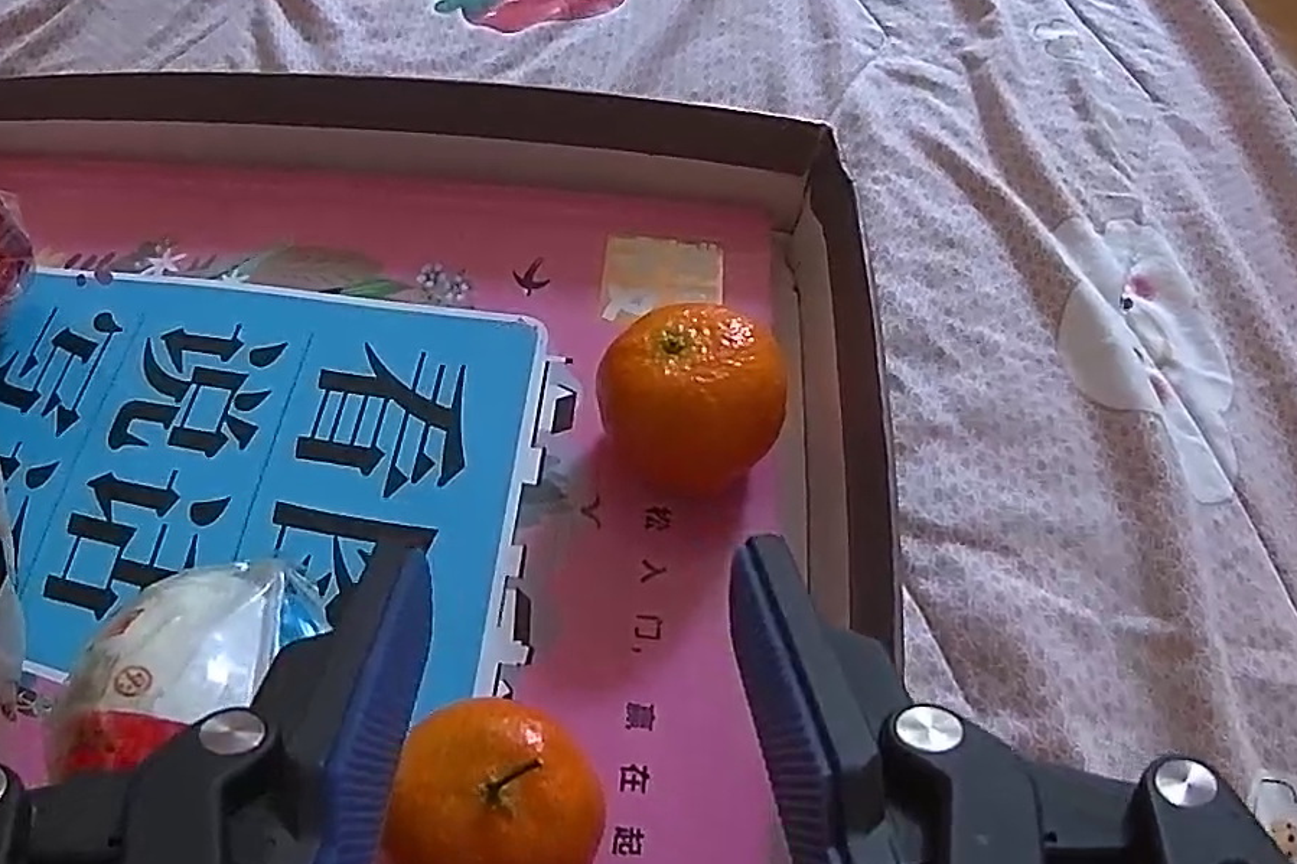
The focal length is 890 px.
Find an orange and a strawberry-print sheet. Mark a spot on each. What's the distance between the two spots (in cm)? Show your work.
Orange: at (696, 375), depth ≈ 17.7 cm
Strawberry-print sheet: at (1192, 481), depth ≈ 19.3 cm
Gap in the image plane ≈ 14.2 cm
Depth gap = 19.3 - 17.7 = 1.6 cm
Distance = √(gap in the image plane² + depth gap²) = √(14.2² + 1.6²) = 14.3 cm
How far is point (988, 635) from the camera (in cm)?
17.3
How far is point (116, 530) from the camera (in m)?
0.180
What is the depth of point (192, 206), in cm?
24.6
